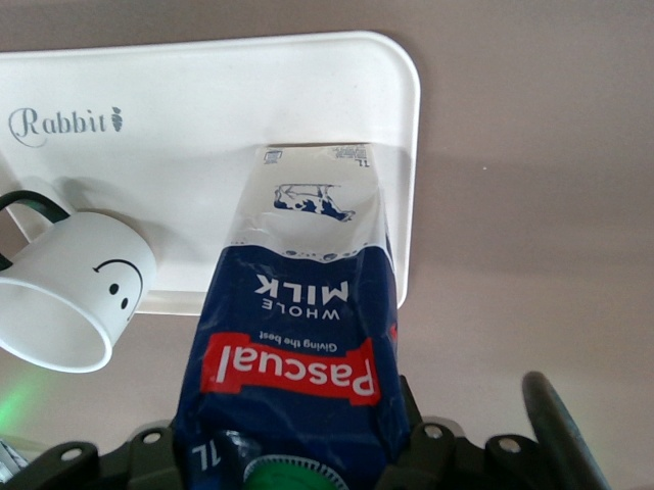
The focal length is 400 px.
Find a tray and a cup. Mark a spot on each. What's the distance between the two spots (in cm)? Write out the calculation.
Tray: pixel (204, 123), depth ~ 25.2 cm
Cup: pixel (73, 296), depth ~ 24.4 cm
Gap across the image ~ 13.6 cm
Depth gap = 25.2 - 24.4 = 0.8 cm
Total distance = sqrt(gap across the image**2 + depth gap**2) = sqrt(13.6**2 + 0.8**2) = 13.6 cm
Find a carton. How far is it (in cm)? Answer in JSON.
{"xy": [307, 296], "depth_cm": 14.6}
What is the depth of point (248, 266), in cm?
15.7
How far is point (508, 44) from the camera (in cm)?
20.9
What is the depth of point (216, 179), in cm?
27.6
